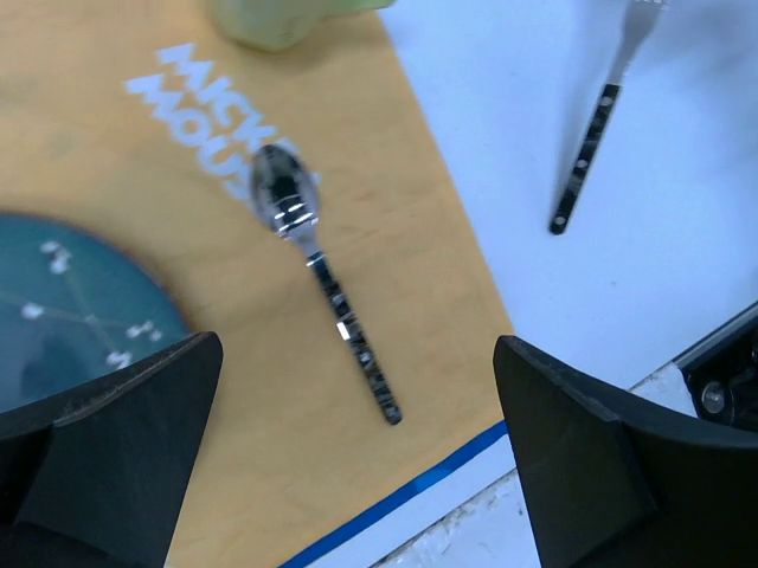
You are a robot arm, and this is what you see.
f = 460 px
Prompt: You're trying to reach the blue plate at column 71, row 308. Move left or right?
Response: Relative to the gripper, the blue plate at column 71, row 308 is on the left.

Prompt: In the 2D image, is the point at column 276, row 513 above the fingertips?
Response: No.

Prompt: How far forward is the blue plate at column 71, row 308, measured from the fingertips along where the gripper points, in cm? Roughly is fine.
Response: Ignoring sideways offset, the blue plate at column 71, row 308 is ahead of the fingertips along the gripper's pointing direction by 8 cm.

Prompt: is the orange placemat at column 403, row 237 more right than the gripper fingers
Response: yes

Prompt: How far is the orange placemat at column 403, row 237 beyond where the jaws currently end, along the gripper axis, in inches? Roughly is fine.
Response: Counting only the direction the gripper points, the orange placemat at column 403, row 237 is ahead of the jaw tips by 6 in.

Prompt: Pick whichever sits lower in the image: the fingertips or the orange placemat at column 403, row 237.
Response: In the image, the fingertips appear lower than the orange placemat at column 403, row 237.

